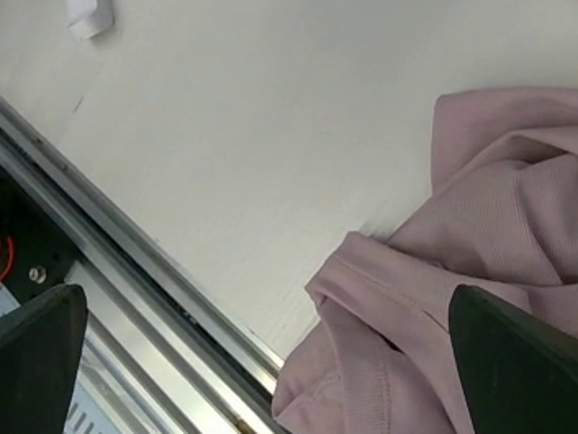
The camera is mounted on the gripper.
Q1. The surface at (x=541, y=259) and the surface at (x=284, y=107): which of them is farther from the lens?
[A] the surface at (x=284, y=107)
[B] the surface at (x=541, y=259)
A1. [A] the surface at (x=284, y=107)

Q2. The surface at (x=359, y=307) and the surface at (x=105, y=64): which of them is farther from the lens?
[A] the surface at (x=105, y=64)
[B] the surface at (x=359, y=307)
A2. [A] the surface at (x=105, y=64)

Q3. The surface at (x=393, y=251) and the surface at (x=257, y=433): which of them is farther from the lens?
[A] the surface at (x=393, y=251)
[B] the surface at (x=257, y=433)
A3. [B] the surface at (x=257, y=433)

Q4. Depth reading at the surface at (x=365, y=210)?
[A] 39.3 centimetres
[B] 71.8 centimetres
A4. [A] 39.3 centimetres

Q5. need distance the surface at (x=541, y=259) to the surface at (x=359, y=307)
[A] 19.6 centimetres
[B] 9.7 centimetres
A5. [B] 9.7 centimetres

